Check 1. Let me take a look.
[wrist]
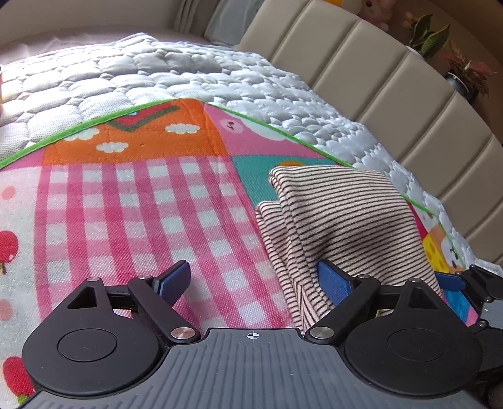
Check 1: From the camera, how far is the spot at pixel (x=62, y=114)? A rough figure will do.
approx. 188 millimetres
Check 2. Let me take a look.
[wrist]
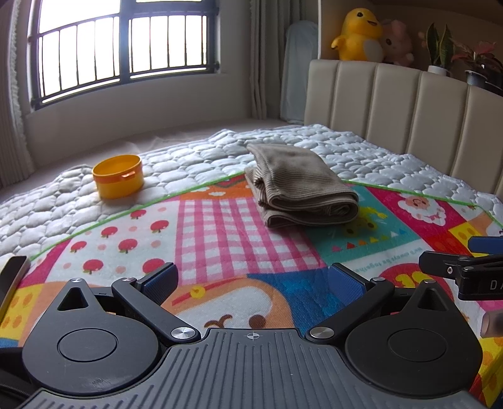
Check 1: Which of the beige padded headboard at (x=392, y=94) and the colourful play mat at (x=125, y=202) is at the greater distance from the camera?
the beige padded headboard
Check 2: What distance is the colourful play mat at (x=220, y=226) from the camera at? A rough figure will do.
approx. 349 millimetres
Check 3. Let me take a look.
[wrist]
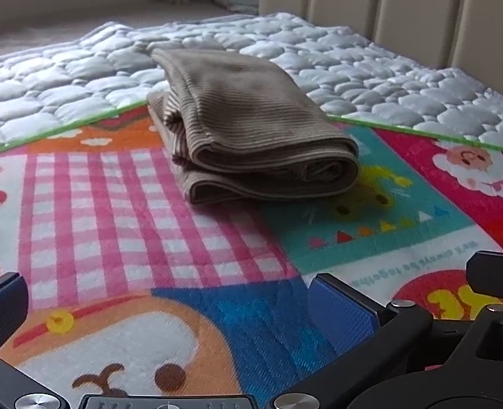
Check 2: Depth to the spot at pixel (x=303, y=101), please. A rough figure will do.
approx. 1589 millimetres
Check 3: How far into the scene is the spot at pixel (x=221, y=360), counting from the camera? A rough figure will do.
approx. 236 millimetres
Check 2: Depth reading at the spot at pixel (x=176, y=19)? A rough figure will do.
approx. 1168 millimetres
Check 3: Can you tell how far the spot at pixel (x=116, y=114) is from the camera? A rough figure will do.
approx. 471 millimetres
